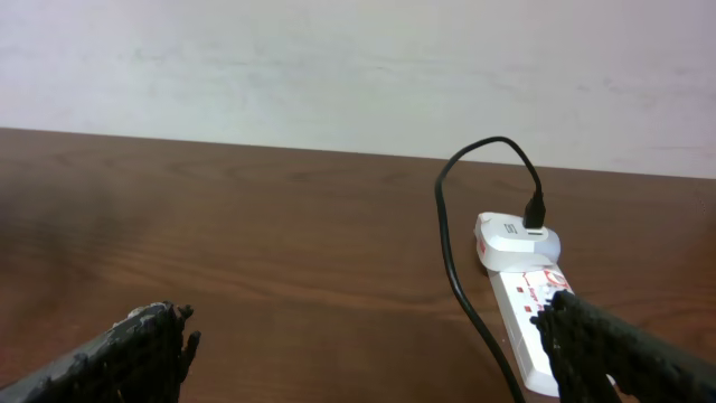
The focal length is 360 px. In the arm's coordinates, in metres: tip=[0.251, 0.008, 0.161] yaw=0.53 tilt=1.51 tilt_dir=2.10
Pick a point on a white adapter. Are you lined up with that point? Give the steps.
White adapter: pixel (518, 251)
Where the gripper would land if it went straight down: below the image
Gap right in the image: about 0.144 m
Gap up in the image: about 0.194 m
Image right, in the arm's axes = (cos(yaw), sin(yaw)) = (cos(0.53), sin(0.53)) = (0.863, 0.506)
Image up, in the arm's axes = (-sin(yaw), cos(yaw)) = (-0.506, 0.863)
Move = gap right * image right + gap up * image up = 0.144 * (0.863, 0.506) + 0.194 * (-0.506, 0.863) = (0.026, 0.240) m
Goal = tip + move = (0.251, 0.008) + (0.026, 0.240) = (0.277, 0.248) m
Length of the move = sqrt(0.026^2 + 0.240^2) = 0.241 m
Lined up (within 0.02 m)? 0.241 >= 0.02, so no
